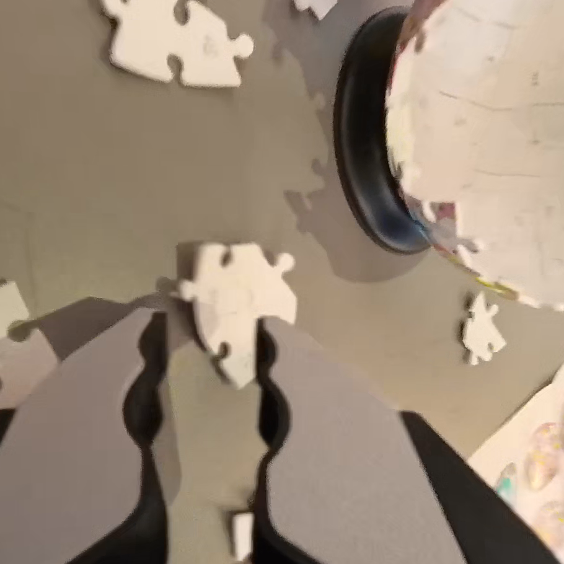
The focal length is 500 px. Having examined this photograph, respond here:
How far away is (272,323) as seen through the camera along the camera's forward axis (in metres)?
0.120

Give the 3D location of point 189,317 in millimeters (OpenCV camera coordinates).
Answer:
(-29, 12, 150)

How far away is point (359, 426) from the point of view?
9.0 centimetres

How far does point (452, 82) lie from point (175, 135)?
0.084 m

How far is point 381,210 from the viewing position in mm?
204

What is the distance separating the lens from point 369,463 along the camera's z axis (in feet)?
0.266

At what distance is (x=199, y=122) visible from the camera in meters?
0.152

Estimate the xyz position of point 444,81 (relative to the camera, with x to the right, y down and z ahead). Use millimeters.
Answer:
(46, -57, 170)

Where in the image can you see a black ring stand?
(367, 132)

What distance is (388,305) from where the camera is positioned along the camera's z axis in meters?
0.217

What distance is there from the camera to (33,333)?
116 millimetres

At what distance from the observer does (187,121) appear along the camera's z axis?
0.149 meters
